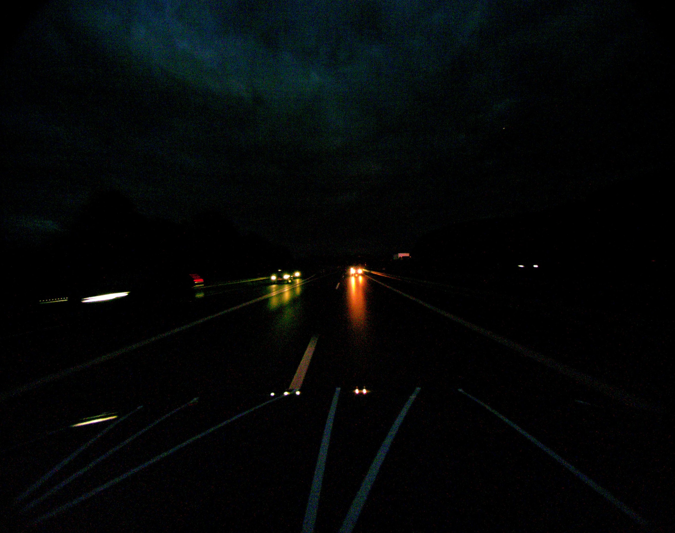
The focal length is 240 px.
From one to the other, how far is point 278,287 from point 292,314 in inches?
485

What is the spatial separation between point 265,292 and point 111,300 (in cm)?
987

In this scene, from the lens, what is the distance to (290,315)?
8.45 m

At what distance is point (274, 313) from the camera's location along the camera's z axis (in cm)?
883

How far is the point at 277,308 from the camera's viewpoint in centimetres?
982

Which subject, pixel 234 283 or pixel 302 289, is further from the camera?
pixel 234 283

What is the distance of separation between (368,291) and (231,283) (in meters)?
13.3

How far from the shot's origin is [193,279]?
10.3m

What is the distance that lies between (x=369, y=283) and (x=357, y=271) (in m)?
22.6

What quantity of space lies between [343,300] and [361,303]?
1.24 metres

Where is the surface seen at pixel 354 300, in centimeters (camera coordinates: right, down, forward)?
(75, 153, 1160)

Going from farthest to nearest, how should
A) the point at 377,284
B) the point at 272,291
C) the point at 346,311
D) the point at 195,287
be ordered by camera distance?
1. the point at 377,284
2. the point at 272,291
3. the point at 195,287
4. the point at 346,311

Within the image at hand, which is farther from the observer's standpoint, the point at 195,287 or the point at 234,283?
the point at 234,283

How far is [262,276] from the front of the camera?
37.3 meters

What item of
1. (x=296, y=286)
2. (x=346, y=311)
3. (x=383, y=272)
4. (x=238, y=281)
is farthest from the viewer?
(x=383, y=272)

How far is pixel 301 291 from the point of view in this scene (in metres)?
16.4

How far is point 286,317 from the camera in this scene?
7980 millimetres

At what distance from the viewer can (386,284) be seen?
65.4ft

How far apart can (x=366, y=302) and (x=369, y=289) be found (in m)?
5.75

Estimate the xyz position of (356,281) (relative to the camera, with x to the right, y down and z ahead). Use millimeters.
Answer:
(1869, 1283, 24937)

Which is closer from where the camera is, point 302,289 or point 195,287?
point 195,287

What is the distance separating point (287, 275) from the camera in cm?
2641

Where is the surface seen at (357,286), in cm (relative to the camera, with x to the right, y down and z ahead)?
(147, 140, 1864)
